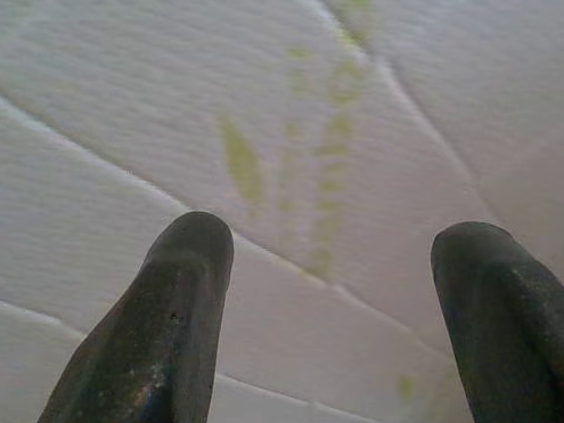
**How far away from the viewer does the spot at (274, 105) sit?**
Roughly 194 mm

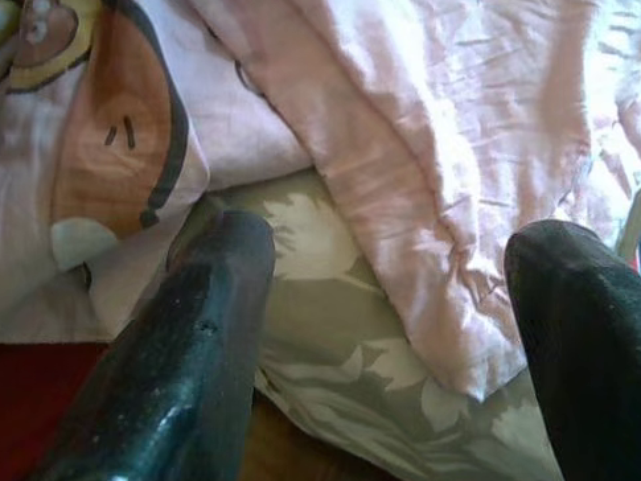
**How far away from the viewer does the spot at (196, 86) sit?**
Roughly 292 mm

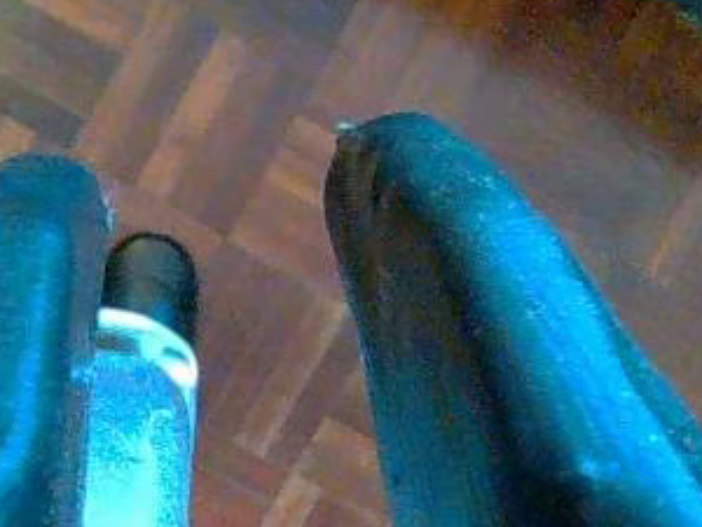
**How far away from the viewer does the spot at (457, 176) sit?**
Roughly 78 mm

